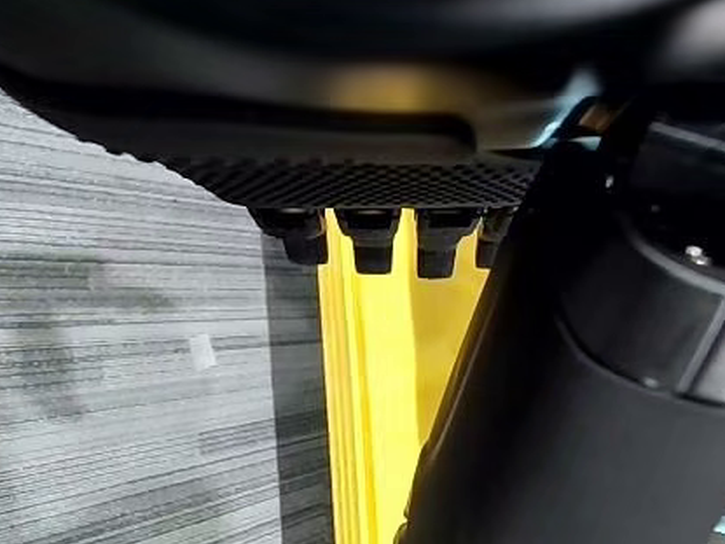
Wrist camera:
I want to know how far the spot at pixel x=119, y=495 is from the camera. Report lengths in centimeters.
56 centimeters
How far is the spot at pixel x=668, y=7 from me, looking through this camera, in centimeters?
4 centimeters
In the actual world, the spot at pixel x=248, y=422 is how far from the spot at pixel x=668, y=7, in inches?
26 inches
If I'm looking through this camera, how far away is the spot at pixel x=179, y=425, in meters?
0.60 meters
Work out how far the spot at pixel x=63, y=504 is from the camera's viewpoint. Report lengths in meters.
0.52 meters
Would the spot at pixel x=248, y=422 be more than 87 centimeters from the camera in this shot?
no
